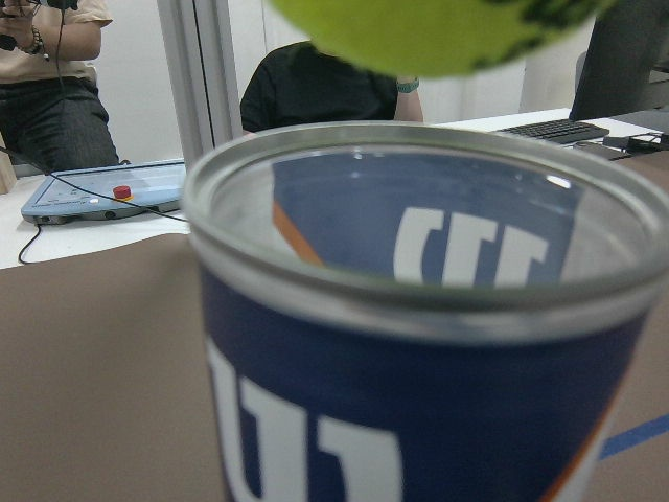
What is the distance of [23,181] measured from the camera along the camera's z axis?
1077 millimetres

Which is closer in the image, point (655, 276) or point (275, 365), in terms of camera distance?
point (275, 365)

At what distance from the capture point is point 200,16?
44.4 cm

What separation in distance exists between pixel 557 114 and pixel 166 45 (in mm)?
1324

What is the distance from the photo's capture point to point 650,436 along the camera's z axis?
0.29 metres

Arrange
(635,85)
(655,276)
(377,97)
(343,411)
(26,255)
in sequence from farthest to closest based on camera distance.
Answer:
(377,97) > (635,85) > (26,255) > (655,276) > (343,411)

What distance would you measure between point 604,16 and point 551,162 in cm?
74.4

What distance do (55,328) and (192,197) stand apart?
0.34m

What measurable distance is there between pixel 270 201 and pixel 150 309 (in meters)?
0.30

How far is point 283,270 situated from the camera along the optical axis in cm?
9.6

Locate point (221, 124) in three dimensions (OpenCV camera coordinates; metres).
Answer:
(-0.116, -0.130, 0.494)

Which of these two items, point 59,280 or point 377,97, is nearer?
point 59,280

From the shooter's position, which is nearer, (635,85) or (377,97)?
(635,85)

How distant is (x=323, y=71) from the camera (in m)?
1.49

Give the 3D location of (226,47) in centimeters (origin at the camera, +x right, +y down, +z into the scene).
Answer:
(-10.4, -19.7, 46.5)

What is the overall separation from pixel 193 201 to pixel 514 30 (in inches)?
3.78

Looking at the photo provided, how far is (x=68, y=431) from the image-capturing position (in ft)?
1.02

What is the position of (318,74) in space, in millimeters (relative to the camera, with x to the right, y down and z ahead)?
(-50, -547, 1489)

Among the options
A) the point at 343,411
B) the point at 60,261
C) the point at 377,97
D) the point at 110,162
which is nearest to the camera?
the point at 343,411

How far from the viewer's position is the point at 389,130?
205 mm

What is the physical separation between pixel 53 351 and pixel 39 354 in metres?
0.01

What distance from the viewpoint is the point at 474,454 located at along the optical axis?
0.10 meters

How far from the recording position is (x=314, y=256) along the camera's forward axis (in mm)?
181
